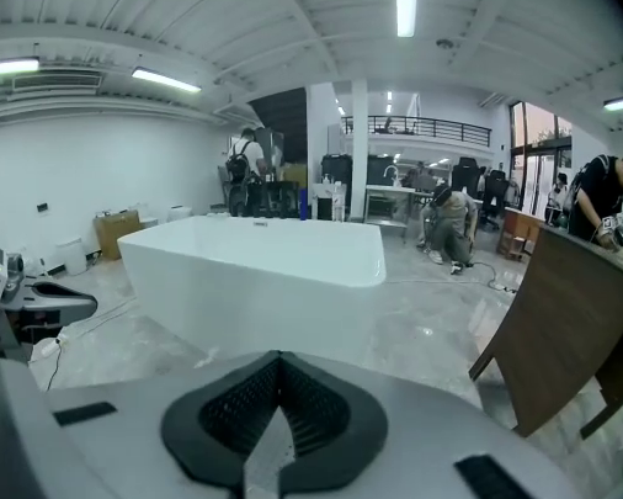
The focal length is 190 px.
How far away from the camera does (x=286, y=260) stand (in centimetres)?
121.0

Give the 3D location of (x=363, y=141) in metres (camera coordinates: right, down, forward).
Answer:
(0.833, -1.658, 2.679)

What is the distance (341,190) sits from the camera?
2.693 metres

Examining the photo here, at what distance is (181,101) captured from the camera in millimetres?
2653

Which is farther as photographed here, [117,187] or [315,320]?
[117,187]

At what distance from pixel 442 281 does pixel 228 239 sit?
192.8 centimetres

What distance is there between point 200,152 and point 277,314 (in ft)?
15.612

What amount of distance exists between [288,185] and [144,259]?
2.776 meters

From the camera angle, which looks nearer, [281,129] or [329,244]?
[329,244]

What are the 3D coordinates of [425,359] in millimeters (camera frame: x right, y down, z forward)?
(602, 543, 810)

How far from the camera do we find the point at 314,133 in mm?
3214

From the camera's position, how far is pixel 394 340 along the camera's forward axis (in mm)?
940

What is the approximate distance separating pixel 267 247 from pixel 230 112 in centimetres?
416.5

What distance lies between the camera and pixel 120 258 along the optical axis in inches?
73.68

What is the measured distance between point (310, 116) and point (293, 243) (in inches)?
117.91

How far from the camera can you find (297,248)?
1161 mm

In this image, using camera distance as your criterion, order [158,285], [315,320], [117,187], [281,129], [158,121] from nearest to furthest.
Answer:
[315,320], [158,285], [117,187], [158,121], [281,129]

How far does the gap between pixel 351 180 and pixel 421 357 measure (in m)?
2.953

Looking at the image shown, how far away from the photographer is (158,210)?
2.961 m

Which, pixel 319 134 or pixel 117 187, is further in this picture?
pixel 319 134

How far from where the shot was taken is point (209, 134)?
3.840 meters

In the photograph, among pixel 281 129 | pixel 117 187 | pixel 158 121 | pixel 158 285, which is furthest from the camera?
pixel 281 129

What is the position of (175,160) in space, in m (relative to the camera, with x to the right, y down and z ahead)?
(-2.807, -1.962, 3.147)
